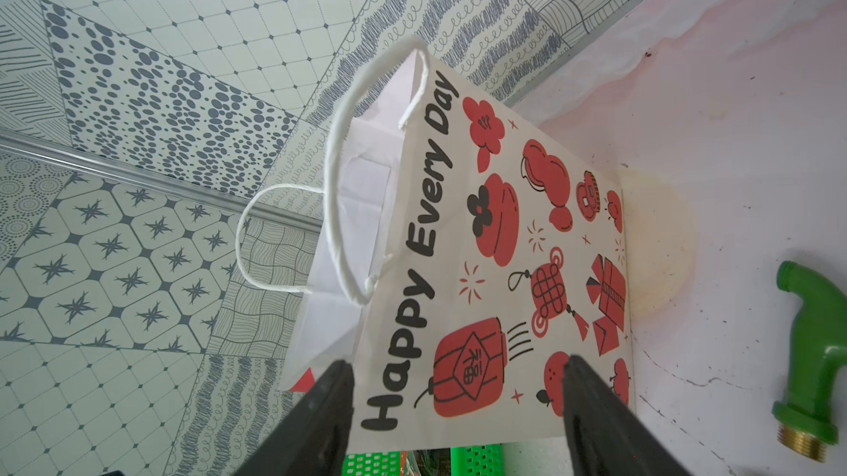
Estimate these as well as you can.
How far forward of the tool tip is the green tap fitting located at (x=832, y=347), along the tool axis in cm? Leave out the unit. Answer: 7.2
How far left or right should I steer the arm to line up with the green tap fitting located at (x=832, y=347) in cm? Leave out the unit. Positive means right. Answer: +22.7
